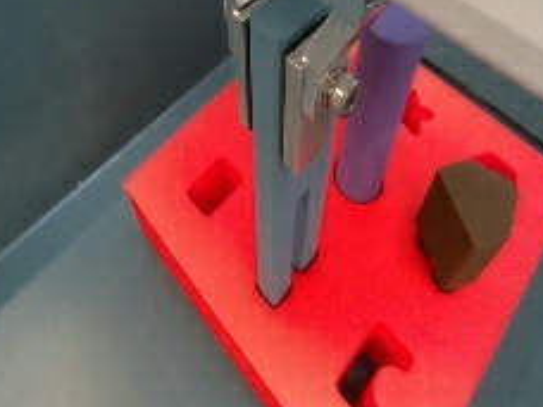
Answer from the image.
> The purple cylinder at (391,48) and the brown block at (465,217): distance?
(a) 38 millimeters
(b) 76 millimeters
(b) 76 millimeters
